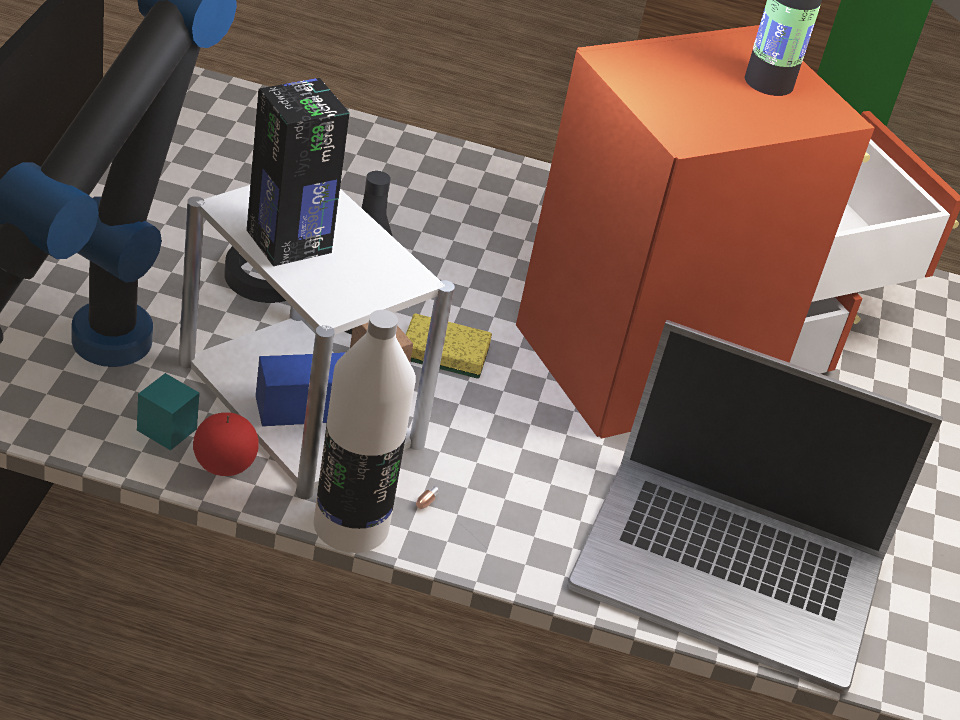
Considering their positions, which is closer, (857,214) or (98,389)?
(98,389)

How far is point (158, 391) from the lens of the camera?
2.02 metres

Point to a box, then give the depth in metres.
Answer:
(296, 170), 1.849 metres

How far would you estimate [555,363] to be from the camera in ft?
7.32

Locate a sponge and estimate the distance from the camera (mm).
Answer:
(457, 348), 2217 mm

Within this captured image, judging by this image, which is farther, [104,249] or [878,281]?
[878,281]

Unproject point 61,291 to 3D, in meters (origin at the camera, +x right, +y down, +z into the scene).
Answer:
(-0.540, -0.088, 2.220)

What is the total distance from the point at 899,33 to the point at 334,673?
214.7cm

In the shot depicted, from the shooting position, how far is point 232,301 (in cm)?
225.8

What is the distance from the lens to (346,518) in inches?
75.65

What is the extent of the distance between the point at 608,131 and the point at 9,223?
68.6 cm

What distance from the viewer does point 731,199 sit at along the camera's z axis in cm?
197.8

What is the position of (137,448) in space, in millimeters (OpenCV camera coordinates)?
(-404, 104, 2028)

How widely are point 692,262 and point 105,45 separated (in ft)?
8.33

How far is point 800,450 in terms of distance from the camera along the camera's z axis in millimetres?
2037

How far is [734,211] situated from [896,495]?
385mm

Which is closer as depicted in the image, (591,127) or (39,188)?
(39,188)

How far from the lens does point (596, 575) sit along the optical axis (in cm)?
197.3

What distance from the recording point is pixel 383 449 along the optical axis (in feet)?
6.09
